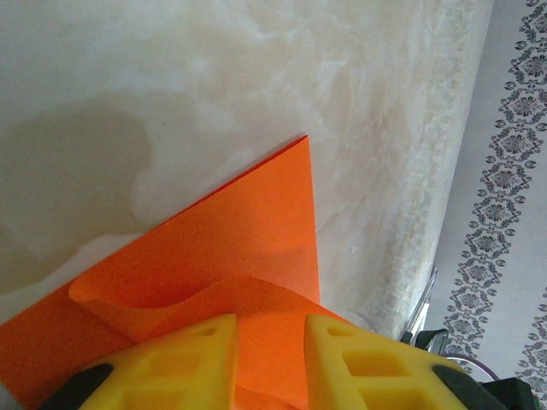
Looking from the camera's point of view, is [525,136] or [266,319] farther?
[525,136]

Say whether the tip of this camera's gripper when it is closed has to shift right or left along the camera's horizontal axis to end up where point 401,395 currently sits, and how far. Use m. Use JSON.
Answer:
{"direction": "right", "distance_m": 0.023}

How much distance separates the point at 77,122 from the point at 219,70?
35 mm

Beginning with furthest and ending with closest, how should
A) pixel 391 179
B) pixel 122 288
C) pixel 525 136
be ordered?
1. pixel 525 136
2. pixel 391 179
3. pixel 122 288

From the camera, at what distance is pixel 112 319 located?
67mm

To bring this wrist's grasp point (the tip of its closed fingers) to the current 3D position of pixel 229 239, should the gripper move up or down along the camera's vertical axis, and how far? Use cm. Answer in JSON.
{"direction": "up", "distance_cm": 2.6}

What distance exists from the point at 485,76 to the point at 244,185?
61.4 cm

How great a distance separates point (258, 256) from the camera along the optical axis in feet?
0.34

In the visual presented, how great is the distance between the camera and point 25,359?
0.06 meters

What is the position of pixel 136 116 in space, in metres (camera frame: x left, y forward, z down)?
(0.024, 0.062, -0.017)

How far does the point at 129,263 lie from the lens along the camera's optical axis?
68 millimetres

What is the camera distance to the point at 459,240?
0.62m

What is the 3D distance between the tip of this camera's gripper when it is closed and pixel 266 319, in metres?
0.01

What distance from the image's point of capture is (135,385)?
0.06 metres

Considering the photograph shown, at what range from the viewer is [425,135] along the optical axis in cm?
28.4

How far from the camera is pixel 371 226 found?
20.9 cm

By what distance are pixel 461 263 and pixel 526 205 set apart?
14.7cm

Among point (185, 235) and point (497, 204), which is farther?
point (497, 204)

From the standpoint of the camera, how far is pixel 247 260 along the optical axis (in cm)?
10.1

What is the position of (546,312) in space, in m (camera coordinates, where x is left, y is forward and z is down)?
(-0.480, 0.572, 0.180)

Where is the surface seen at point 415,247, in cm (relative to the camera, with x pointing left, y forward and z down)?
(-16.8, 37.9, 4.5)

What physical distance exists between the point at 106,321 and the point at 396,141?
19.5 centimetres

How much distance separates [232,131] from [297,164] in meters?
0.04

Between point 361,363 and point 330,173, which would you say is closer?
point 361,363

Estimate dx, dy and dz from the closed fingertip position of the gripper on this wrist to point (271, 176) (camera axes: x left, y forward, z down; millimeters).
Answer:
(0, 8, -44)

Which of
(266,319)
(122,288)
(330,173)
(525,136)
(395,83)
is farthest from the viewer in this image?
(525,136)

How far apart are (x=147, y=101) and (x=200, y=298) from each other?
4.9cm
